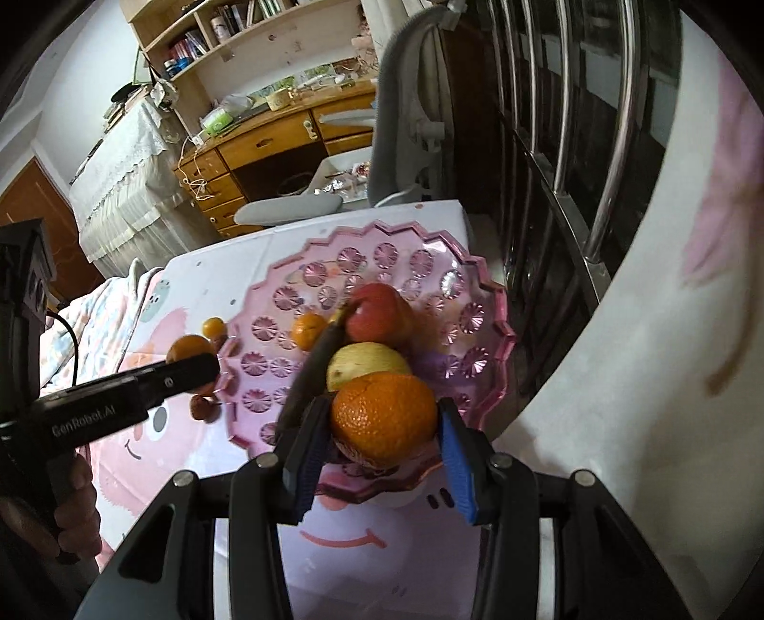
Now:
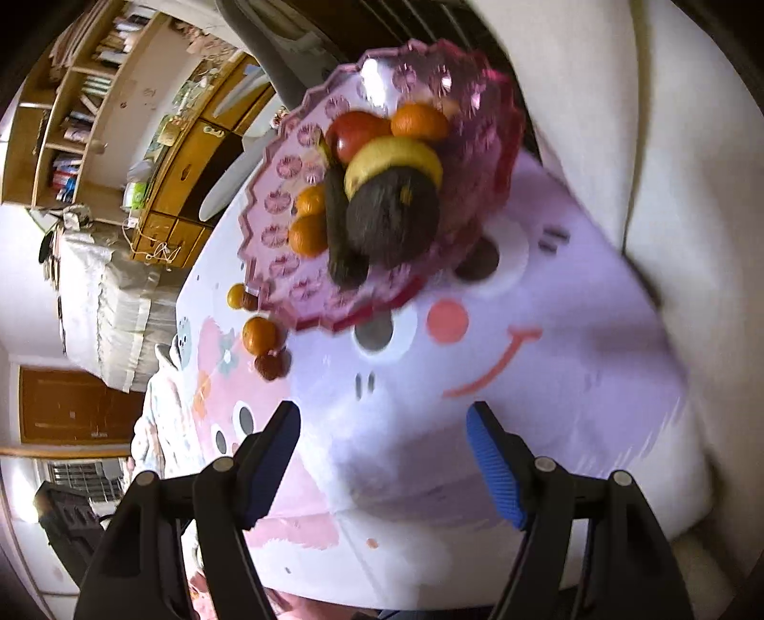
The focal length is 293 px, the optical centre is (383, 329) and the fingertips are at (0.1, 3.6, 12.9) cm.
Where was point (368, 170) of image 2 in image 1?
[355, 372]
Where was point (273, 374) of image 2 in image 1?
[200, 417]
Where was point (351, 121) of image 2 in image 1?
[378, 300]
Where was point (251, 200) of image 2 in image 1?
[266, 279]
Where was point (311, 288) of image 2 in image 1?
[260, 404]
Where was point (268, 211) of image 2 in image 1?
[274, 300]
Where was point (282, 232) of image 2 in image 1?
[272, 329]
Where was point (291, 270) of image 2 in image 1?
[256, 372]
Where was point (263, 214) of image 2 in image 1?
[268, 300]
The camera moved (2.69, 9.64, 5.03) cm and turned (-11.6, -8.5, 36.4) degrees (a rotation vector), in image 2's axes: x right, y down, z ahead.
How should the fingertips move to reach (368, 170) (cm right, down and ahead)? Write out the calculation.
Match in image 1: (355, 372)
Lens distortion: too large to triangulate
Depth ~ 17.2 cm
Right of the camera ~ -0.9 cm
Down from the camera ~ -10.4 cm
From the fingertips = (right, down, depth) - fingertips = (-0.9, -10.4, 17.2) - (0.1, 3.6, 12.9) = (-1.0, -14.0, 4.3) cm
Between the fingers? no
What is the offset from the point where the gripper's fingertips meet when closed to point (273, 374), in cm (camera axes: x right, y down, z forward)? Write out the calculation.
Match in image 1: (200, 417)
Lens distortion: too large to triangulate
Depth ~ 30.2 cm
Right of the camera ~ -12.0 cm
Down from the camera ~ 5.0 cm
From the fingertips = (right, down, depth) - fingertips = (-12.0, 5.0, 30.2) - (0.1, 3.6, 12.9) = (-12.1, 1.4, 17.3) cm
Between the fingers? no
